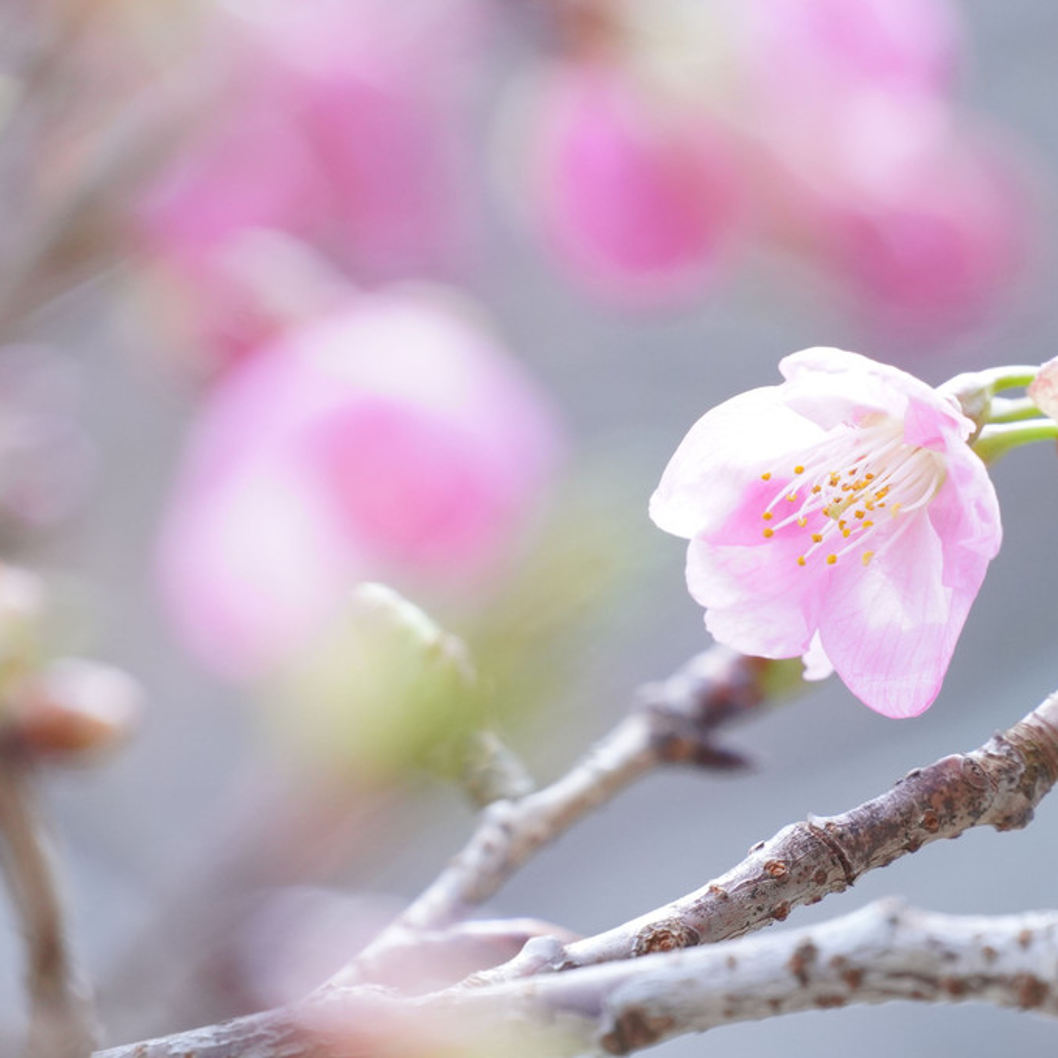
Question: Distance between the blurred branch at 581,794 and the flower on branch at 837,523 please
Use cm.
Answer: About 3.1 centimeters, straight-line.

Question: Do you know how wide the flower on branch at 837,523 is (cm)?
Answer: About 2.6 centimeters, judging by the image.

Question: The flower on branch at 837,523 — depth (cm)?
Answer: I'd estimate 16.7 centimeters.

Question: I'd like the distance from the camera to the blurred branch at 581,794. Use cm.
Answer: Somewhere near 17.4 centimeters.

